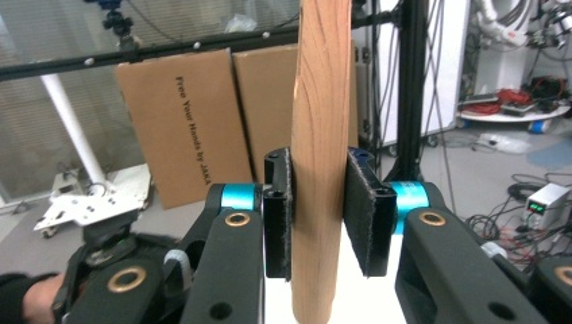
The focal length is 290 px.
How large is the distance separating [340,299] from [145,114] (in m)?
1.638

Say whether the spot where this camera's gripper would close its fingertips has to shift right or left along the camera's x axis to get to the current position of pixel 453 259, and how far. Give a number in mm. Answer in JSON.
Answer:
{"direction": "right", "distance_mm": 24}

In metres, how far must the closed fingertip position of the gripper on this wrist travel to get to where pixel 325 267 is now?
0.037

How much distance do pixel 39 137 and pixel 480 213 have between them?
290.9 cm

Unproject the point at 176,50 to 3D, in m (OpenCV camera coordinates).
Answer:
(-0.381, -0.383, 1.011)

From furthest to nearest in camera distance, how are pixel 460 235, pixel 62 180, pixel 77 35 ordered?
pixel 62 180, pixel 77 35, pixel 460 235

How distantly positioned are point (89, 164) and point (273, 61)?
1.488 m

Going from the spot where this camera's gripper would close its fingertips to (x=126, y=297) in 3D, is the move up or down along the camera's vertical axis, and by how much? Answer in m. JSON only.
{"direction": "down", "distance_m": 0.018}

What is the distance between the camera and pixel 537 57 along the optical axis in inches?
107.38

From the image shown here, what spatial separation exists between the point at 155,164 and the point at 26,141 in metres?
1.048

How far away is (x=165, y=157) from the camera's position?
73.13 inches

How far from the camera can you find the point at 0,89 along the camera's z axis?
189.0 cm

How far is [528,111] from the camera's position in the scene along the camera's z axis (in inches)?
95.08

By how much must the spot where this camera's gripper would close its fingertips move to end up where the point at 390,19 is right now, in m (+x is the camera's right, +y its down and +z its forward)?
(0.413, -0.579, 1.065)

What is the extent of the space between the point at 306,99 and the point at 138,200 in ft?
7.239

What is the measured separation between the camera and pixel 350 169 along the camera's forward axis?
96mm

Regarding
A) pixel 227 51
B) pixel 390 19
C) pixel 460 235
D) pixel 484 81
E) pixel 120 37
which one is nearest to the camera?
pixel 460 235

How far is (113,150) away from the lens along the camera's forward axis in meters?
2.392

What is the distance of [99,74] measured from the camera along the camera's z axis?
213.9cm

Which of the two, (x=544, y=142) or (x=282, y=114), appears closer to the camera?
(x=282, y=114)

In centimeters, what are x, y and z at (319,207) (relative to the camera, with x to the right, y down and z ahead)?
(1.1, 1.6, 10.0)

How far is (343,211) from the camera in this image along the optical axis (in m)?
0.107

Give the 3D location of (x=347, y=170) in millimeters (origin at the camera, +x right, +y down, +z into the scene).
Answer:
(21, 3, 101)

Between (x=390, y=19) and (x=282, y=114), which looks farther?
(x=282, y=114)

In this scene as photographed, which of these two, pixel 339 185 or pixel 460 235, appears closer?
pixel 460 235

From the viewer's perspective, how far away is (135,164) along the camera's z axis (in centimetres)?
250.0

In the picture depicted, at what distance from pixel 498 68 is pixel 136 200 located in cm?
313.5
